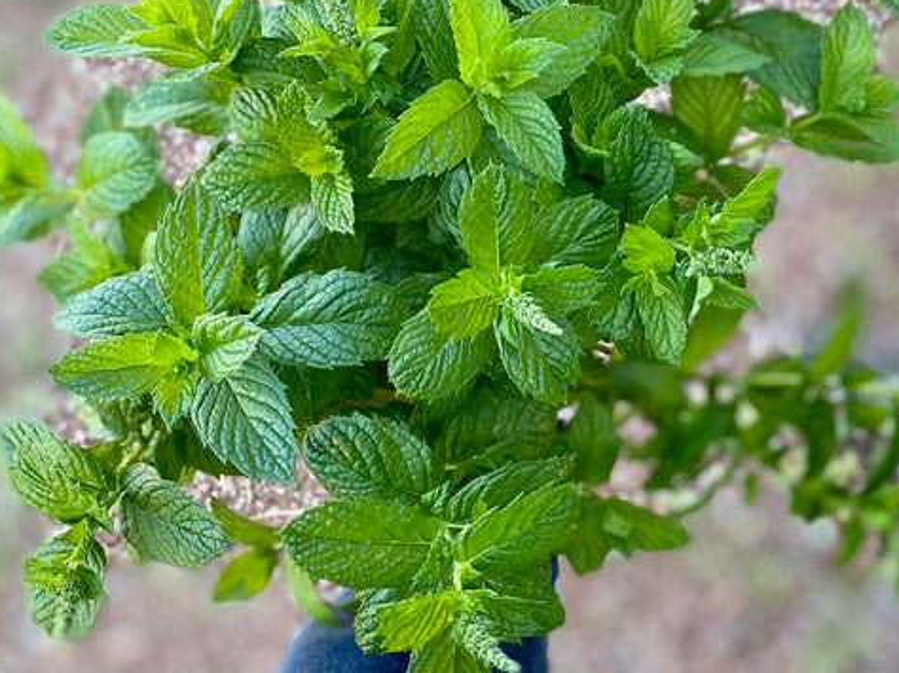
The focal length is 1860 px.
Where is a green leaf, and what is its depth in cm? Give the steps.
Location: (361, 543)
Opposite edges: (285, 543), (431, 543)
Apparent size = 431 - 285 = 146 px
True size: about 4.7 cm
Depth = focal length * true size / apparent size = 1860 * 4.7 / 146 = 59.9 cm
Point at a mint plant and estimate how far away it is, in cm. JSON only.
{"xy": [469, 209], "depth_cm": 58.9}
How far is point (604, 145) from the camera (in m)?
0.638
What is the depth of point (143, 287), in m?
0.628
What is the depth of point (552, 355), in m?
0.608
